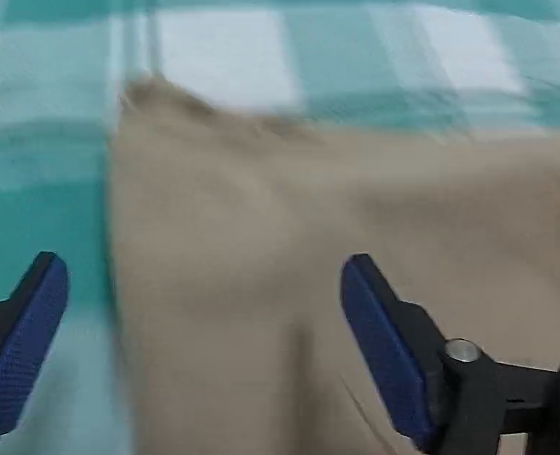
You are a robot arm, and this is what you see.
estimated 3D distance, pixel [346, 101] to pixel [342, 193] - 8 cm
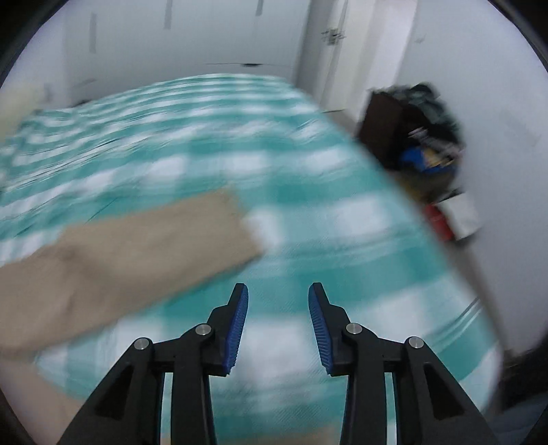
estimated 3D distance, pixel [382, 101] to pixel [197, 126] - 133 cm
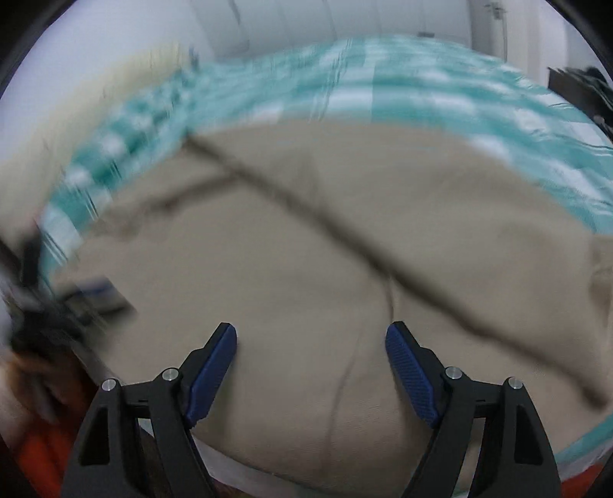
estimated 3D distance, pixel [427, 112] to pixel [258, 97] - 40 cm
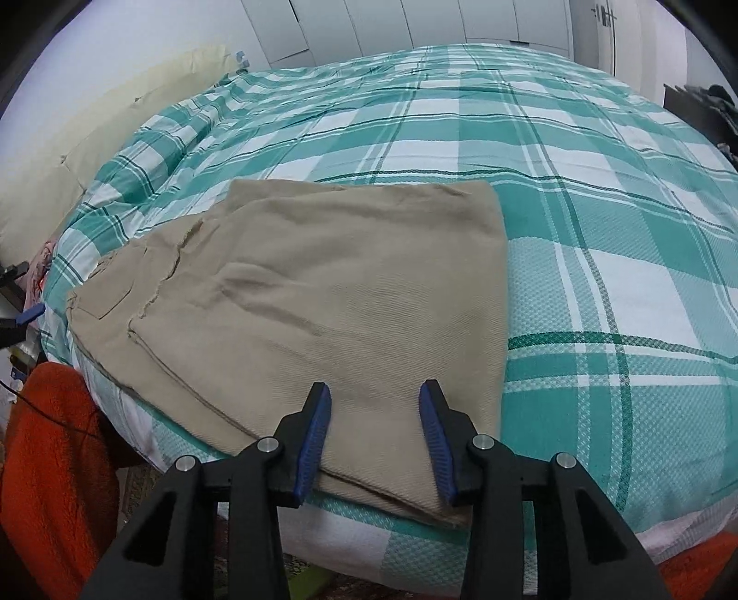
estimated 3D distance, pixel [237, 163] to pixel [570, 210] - 50 cm
